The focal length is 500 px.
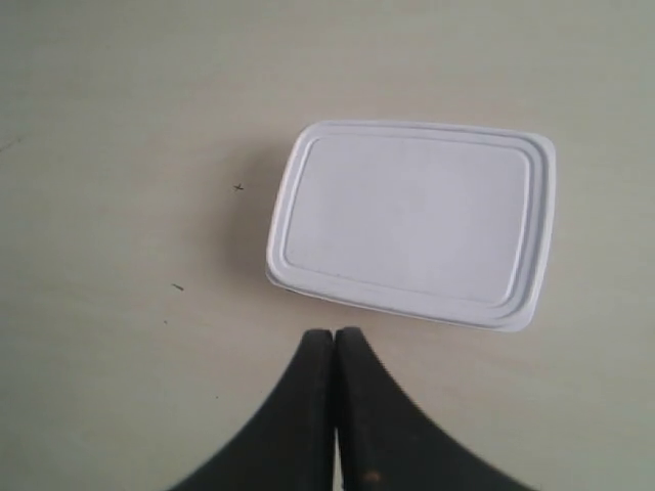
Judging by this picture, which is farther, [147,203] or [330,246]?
[147,203]

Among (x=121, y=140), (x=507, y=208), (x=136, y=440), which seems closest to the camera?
(x=507, y=208)

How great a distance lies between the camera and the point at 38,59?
1.996ft

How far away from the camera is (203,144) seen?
19.53 inches

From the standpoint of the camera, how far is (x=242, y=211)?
0.459m

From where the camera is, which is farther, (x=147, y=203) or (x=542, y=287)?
(x=147, y=203)

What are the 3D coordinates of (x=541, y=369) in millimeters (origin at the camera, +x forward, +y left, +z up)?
(347, -147, -98)

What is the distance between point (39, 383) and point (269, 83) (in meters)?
0.357

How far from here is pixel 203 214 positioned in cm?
47.2

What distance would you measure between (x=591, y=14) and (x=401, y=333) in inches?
11.62

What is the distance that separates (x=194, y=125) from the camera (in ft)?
1.660

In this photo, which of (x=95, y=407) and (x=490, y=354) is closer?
(x=490, y=354)

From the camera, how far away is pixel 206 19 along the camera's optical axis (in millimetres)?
546

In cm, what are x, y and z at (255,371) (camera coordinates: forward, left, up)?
(41.1, 5.8, -11.8)

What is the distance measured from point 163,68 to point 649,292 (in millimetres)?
488

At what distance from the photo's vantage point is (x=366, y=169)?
0.371 metres

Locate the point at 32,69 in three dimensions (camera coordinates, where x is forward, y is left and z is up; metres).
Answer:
(0.607, 0.350, 0.187)

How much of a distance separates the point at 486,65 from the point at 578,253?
17.1 centimetres

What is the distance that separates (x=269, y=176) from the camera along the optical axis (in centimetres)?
46.1

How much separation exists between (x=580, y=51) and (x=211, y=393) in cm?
40.4

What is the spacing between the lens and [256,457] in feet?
0.223

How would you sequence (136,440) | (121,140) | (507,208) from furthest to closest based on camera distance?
(121,140)
(136,440)
(507,208)

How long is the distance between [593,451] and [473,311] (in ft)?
0.402
